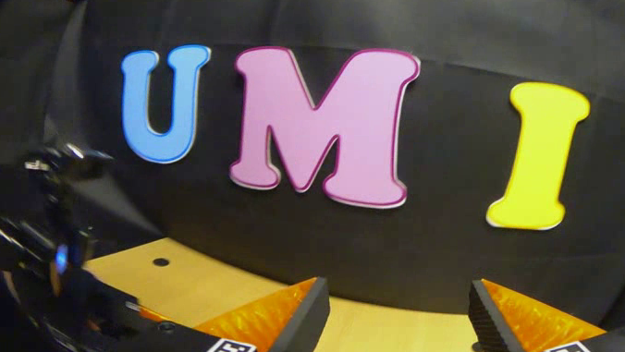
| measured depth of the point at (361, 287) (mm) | 621 |
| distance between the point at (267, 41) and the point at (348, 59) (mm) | 175 |
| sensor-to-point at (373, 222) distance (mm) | 535 |
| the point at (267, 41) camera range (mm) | 522 |
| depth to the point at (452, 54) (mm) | 415 |
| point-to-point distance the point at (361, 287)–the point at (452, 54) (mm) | 576 |
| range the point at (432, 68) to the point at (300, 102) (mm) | 242 |
